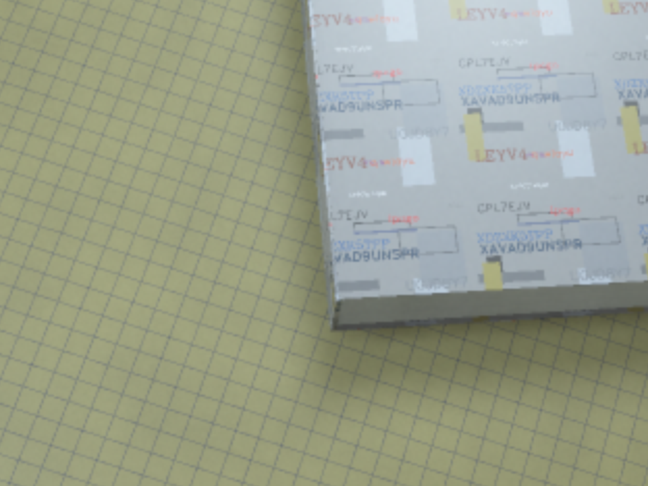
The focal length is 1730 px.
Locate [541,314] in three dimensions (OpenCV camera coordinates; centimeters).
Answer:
(7.6, 2.5, 60.1)

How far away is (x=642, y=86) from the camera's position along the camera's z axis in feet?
1.978

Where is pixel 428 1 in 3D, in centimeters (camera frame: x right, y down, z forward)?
(3.7, -8.6, 61.1)

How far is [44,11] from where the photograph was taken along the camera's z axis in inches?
25.04

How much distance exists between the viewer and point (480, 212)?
580mm

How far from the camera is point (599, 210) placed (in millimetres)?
583

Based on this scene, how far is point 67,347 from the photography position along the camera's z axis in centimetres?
58.7

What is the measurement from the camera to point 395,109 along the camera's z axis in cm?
59.4

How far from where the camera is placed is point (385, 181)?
1.912 feet

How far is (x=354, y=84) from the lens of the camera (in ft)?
1.956

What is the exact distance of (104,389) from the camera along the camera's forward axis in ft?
1.910
